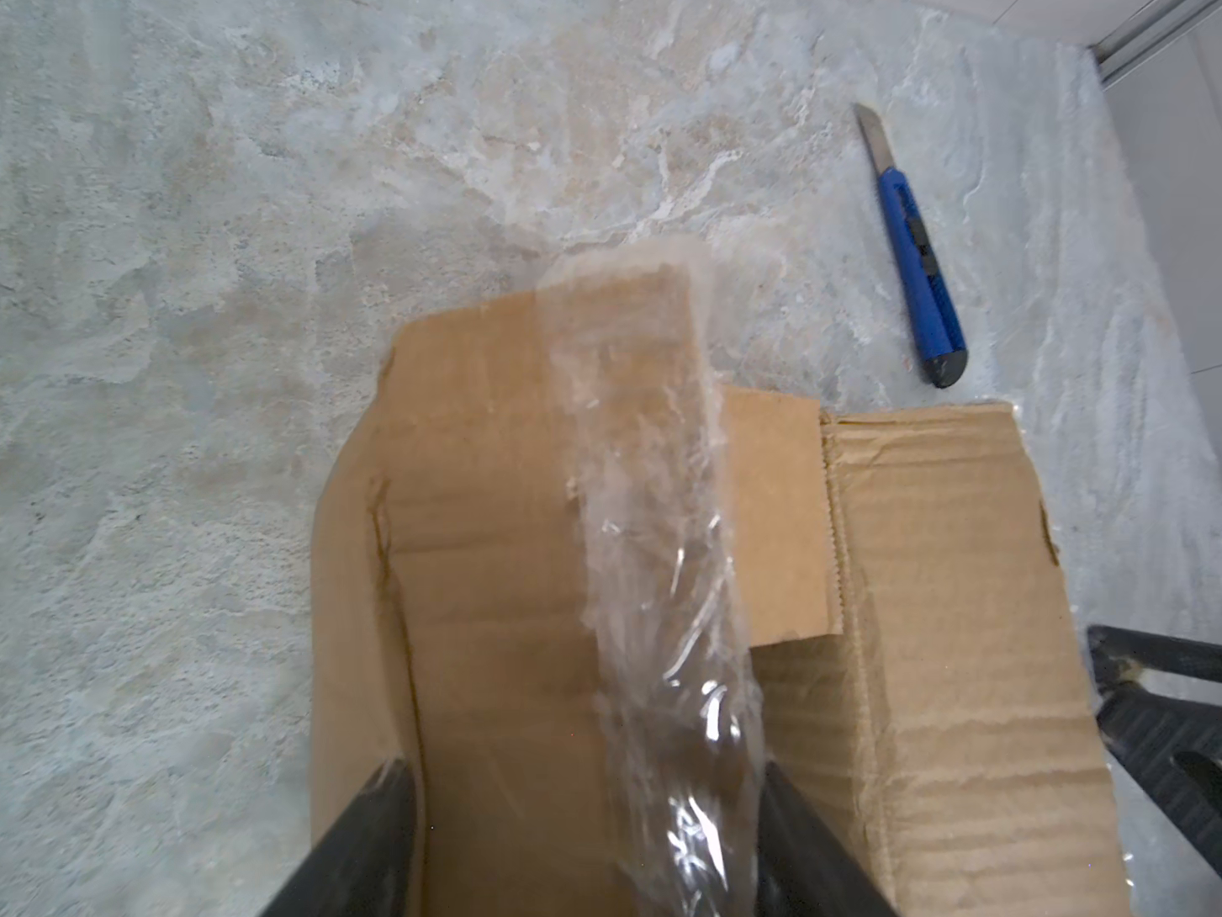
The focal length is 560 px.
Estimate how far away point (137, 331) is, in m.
0.25
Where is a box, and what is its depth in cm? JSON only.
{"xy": [927, 715], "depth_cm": 15.1}
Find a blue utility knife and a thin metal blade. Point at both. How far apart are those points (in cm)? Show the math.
Blue utility knife: at (938, 336), depth ≈ 39.3 cm
Thin metal blade: at (865, 112), depth ≈ 43.1 cm
Offset across the image ≈ 17.2 cm
Depth offset = 43.1 − 39.3 = 3.8 cm
Straight-line distance = √(offset across the image² + depth offset²) = √(17.2² + 3.8²) = 17.6 cm
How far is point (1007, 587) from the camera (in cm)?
16.2
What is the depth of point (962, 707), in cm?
15.2
